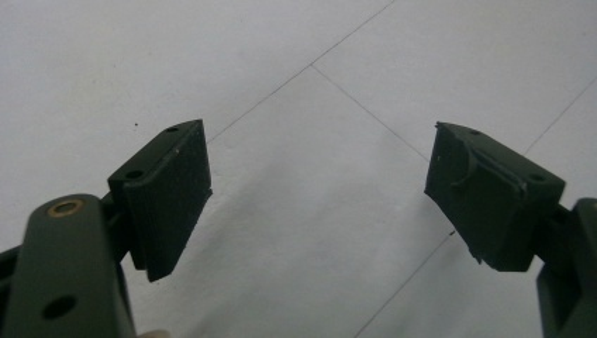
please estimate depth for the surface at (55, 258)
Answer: The camera is 55 millimetres from the surface at (55, 258).
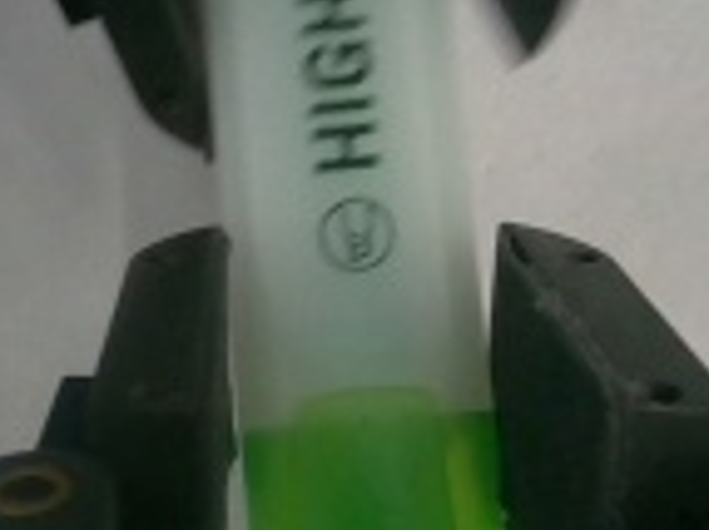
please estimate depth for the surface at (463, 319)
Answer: The camera is 84 millimetres from the surface at (463, 319).
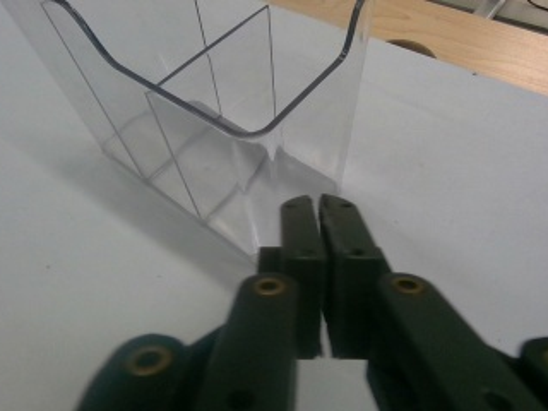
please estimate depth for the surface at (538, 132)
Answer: The camera is 202 millimetres from the surface at (538, 132).
